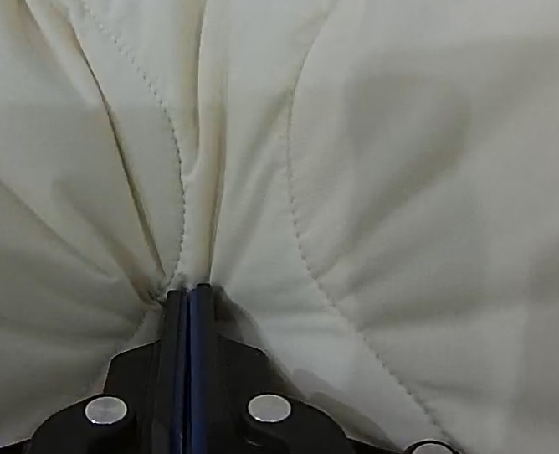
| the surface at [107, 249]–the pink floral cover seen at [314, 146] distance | can't see any pink floral cover |
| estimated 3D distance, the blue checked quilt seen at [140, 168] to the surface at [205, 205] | not found |
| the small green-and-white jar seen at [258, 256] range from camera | not in the image |
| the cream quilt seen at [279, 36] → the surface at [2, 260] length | 8.9 cm |
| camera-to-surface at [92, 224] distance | 12.0 cm |
